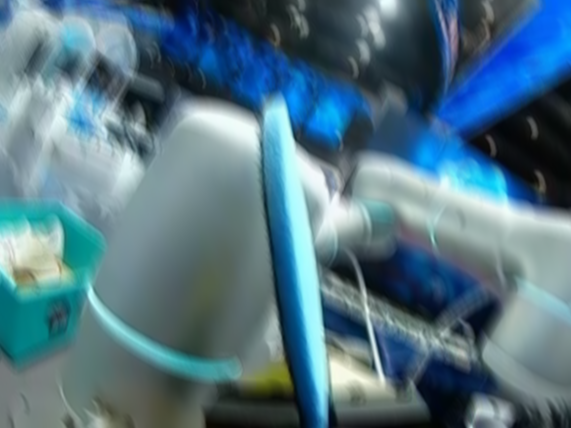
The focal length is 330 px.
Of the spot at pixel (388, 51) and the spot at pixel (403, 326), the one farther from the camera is the spot at pixel (388, 51).
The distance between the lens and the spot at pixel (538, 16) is 7.9 feet.
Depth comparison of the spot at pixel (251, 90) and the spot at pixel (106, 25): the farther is the spot at pixel (251, 90).
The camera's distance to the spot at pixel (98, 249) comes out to 2.4 feet.
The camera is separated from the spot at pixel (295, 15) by 19.0 feet.
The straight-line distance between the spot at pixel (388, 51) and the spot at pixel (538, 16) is 10.5 feet.
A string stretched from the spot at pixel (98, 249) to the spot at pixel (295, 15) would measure 21.3 feet.
